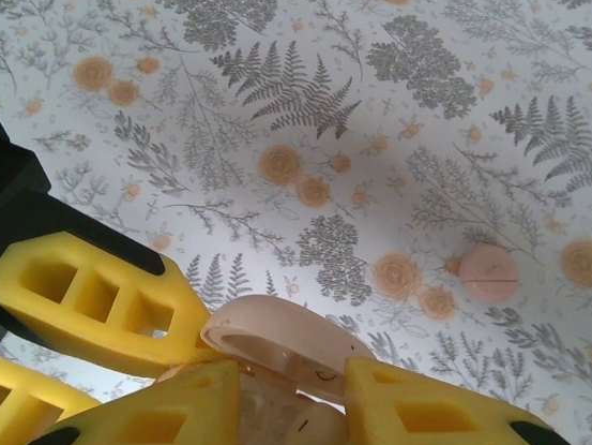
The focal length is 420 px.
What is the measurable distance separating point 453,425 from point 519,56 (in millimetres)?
473

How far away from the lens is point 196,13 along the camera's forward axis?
442 mm

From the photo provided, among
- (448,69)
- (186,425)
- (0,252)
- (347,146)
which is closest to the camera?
(186,425)

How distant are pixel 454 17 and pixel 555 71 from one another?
0.389ft

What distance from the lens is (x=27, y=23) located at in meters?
0.434

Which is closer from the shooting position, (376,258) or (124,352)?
(124,352)

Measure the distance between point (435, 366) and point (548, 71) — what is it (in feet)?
1.065

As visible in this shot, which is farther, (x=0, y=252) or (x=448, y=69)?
(x=448, y=69)

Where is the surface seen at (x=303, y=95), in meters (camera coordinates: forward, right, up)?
(0.419, 0.007, 0.127)

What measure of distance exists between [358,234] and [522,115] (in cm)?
21.2

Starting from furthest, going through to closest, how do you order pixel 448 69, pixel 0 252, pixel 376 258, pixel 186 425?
pixel 448 69 → pixel 376 258 → pixel 0 252 → pixel 186 425

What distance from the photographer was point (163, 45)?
0.430 metres

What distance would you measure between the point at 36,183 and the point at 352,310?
282 mm

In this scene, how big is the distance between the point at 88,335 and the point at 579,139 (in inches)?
18.60

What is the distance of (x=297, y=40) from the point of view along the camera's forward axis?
437mm

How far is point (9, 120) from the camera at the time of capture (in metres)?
0.403

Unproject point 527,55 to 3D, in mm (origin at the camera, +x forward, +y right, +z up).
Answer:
(441, 244, 176)

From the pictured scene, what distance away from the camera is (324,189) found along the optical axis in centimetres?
39.3

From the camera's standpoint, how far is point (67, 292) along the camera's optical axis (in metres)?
0.094

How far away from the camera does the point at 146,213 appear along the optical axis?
0.381 metres

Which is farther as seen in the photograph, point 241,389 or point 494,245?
point 494,245

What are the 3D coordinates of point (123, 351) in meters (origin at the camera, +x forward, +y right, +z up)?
(0.097, -0.040, -0.030)

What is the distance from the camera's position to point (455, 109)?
1.379 feet
